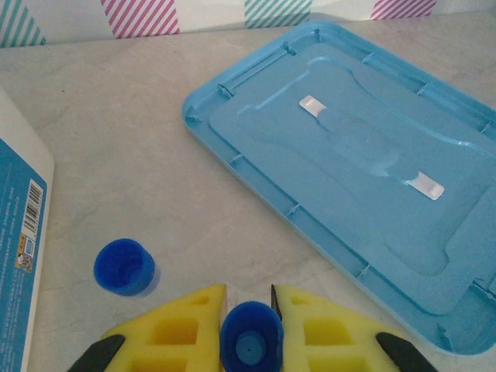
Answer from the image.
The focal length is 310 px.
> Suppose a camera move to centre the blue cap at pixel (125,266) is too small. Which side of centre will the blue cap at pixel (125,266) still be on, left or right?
left
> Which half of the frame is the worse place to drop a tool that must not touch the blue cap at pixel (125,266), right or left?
left
